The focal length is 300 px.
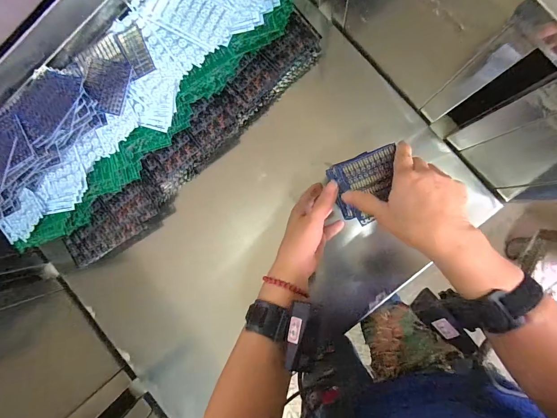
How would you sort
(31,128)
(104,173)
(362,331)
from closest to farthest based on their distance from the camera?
(31,128) < (104,173) < (362,331)

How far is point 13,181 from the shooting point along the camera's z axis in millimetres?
443

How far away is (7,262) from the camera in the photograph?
0.586 metres

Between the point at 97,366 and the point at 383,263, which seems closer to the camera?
the point at 383,263

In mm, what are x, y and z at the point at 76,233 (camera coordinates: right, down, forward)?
(-356, 44, 536)

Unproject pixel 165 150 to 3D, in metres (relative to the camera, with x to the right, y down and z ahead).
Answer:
(-0.194, -0.101, 0.520)

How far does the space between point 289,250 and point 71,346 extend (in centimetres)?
50.3

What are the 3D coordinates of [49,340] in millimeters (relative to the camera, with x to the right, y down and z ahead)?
(-415, 238, 550)

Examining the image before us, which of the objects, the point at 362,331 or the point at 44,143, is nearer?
the point at 44,143

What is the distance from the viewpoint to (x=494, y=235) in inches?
46.02

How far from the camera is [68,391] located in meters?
0.553

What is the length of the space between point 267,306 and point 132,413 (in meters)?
0.375

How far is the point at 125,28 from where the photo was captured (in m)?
0.440

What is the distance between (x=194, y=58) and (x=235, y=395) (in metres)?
0.430

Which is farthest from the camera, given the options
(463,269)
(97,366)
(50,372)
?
(97,366)

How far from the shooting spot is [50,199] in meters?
0.470

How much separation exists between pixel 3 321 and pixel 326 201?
55.2cm

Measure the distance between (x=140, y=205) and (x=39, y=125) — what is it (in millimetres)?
178

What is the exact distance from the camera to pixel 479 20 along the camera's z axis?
29.4 cm

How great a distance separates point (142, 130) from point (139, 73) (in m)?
0.082

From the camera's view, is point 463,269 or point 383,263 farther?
point 383,263

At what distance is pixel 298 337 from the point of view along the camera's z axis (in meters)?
0.314

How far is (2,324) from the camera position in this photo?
0.489m
